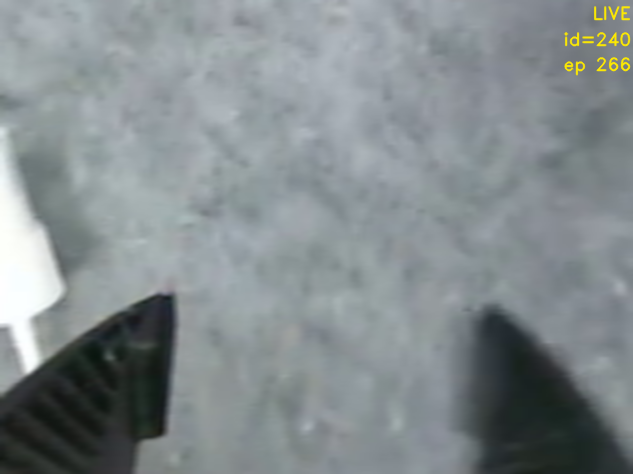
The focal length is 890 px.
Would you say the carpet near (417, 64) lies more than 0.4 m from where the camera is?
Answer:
nope
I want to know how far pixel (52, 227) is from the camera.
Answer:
0.218 m
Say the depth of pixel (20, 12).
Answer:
0.201 m
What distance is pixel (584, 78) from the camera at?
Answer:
0.214 m
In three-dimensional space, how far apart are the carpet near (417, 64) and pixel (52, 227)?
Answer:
0.097 m
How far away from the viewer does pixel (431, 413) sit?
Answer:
0.241 m
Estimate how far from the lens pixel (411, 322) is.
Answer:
0.232 m
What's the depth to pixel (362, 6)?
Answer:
0.205 m
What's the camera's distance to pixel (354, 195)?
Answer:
0.220 m
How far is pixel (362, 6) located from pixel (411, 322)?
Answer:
0.081 m
